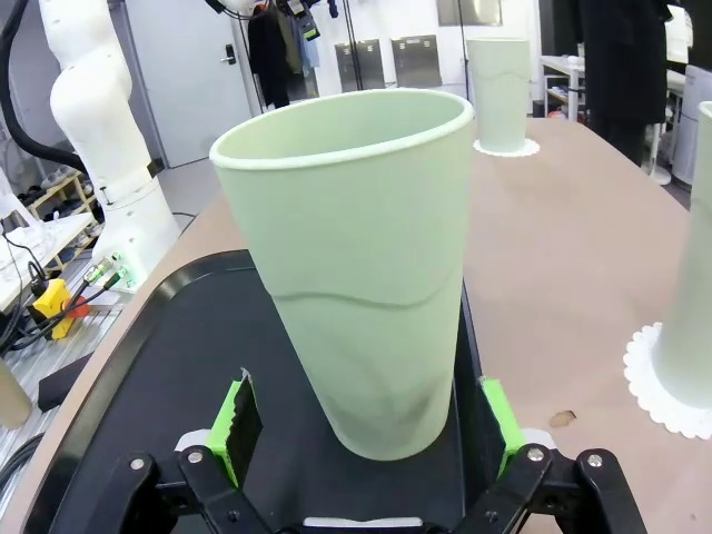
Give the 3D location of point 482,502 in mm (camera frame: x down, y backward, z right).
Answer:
(48, -74, 26)

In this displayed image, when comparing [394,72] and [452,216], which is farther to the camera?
[394,72]

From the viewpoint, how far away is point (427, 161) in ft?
0.320

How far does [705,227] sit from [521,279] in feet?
0.534

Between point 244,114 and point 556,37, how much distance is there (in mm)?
3080

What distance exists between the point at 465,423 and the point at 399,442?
1.55 inches

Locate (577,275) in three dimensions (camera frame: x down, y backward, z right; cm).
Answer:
(-0.2, -28.6, 16.9)

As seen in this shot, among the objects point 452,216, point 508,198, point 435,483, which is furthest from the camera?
point 508,198

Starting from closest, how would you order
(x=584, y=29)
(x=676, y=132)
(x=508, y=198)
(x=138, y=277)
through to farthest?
(x=508, y=198) < (x=138, y=277) < (x=584, y=29) < (x=676, y=132)

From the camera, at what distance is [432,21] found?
3.026m

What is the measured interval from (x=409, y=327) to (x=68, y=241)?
960 millimetres

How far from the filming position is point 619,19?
119.7 cm

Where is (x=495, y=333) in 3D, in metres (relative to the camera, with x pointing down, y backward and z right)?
(0.037, -0.254, 0.088)

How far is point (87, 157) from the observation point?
0.484m

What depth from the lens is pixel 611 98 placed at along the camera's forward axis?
1.441 meters

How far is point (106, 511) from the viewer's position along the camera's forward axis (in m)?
0.064

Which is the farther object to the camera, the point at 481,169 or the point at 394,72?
the point at 394,72

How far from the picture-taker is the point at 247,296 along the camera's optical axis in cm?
31.2

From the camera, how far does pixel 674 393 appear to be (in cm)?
17.8

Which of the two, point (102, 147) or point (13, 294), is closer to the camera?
point (102, 147)

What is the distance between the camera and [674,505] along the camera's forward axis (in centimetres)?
13.2

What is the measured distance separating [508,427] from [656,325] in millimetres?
209

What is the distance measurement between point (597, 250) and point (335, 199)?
0.295 meters
